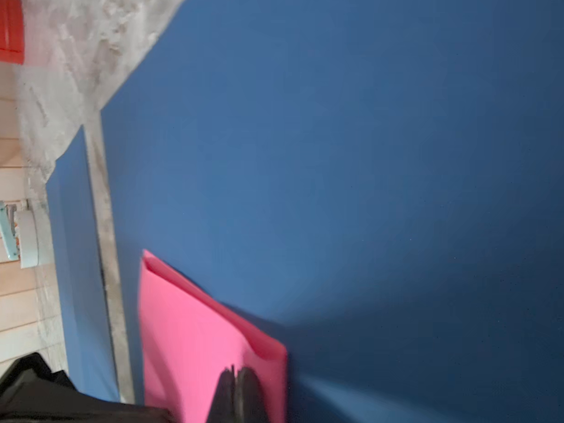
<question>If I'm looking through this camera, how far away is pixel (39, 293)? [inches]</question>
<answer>Looks like 19.3 inches.</answer>
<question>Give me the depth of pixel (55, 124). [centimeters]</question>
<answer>Maybe 28.1 centimeters.</answer>
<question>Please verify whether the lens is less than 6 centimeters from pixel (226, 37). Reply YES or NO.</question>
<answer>NO</answer>
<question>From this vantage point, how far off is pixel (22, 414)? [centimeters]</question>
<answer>It's 12.3 centimeters away.</answer>
